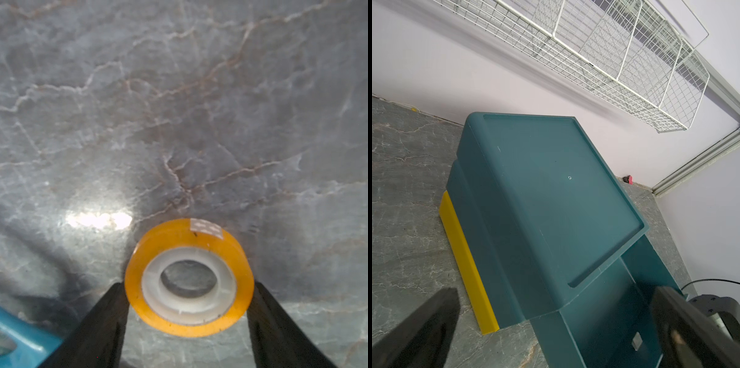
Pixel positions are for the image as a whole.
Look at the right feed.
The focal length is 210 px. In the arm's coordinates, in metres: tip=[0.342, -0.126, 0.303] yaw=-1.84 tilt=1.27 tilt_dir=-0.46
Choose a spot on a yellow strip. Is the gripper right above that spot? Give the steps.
Yellow strip: at (465, 254)
Going straight down, the gripper lands at: (440, 355)
Offset right in the image ≈ -0.013 m, after correcting for the viewing angle (in raw pixels, the point is right of the landing spot)
Offset up in the image ≈ 0.102 m
Image right, in the arm's axes = (cos(yaw), sin(yaw)) = (cos(-1.84), sin(-1.84)) = (-0.266, -0.964)
Image up, in the arm's axes = (-sin(yaw), cos(yaw)) = (0.964, -0.266)
Move = offset right × image right + offset up × image up = -0.013 × (-0.266, -0.964) + 0.102 × (0.964, -0.266) = (0.102, -0.015) m
Goal = tip + move = (0.342, -0.126) + (0.102, -0.015) = (0.444, -0.141) m
Length of the move = √(0.102² + (-0.015)²) = 0.103 m
Lined up (within 0.02 m)? 0.103 ≥ 0.02, so no
